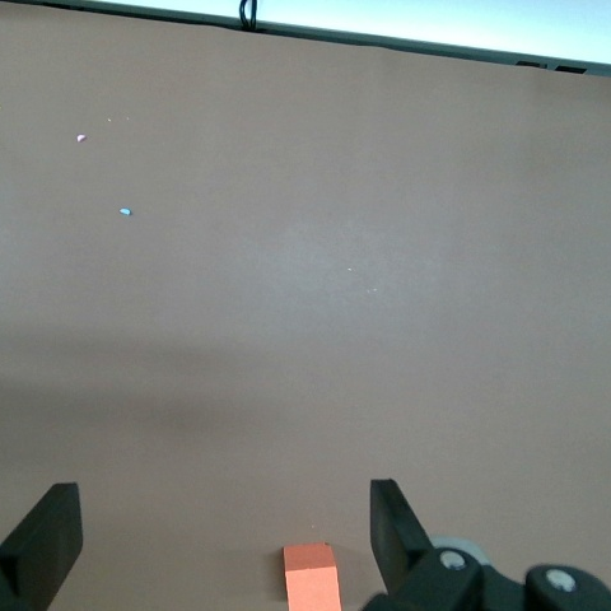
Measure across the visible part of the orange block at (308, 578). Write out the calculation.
Physical span ≈ 5.8 cm
Endpoints: (287, 581), (336, 575)
Span in pixels = √((336 - 287)² + (581 - 575)²) = 49 px
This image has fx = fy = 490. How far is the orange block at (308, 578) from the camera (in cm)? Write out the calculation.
Distance from the camera = focal length × physical span / span in pixels = 490 × 5.8 / 49 = 58.0 cm
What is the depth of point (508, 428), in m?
0.621
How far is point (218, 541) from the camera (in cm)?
62.3
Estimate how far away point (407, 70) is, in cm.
61.2
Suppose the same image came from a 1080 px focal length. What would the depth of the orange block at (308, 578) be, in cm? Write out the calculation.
Distance from the camera = focal length × physical span / span in pixels = 1080 × 5.8 / 49 = 127.8 cm
